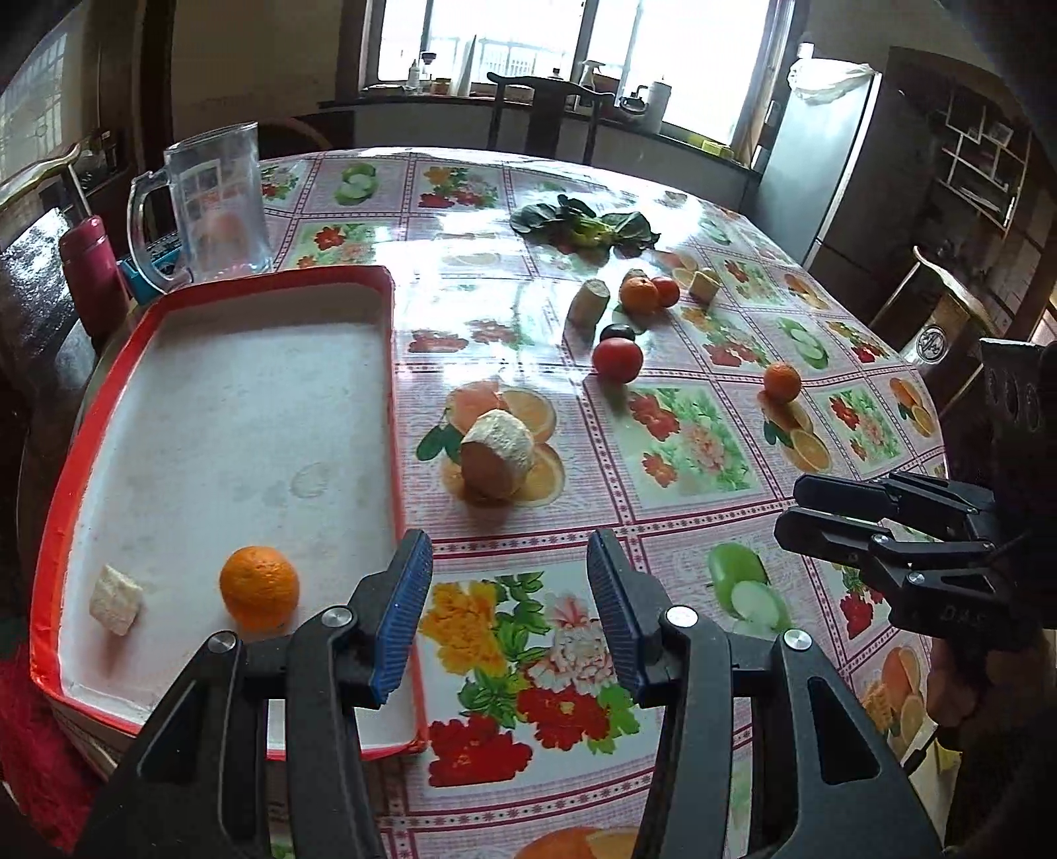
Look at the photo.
Roughly where is the pale cut fruit chunk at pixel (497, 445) relative to the camera, in metres? Use x right, y down, z forward for the axes and give x, y, z.
(-0.005, 0.005, 0.184)
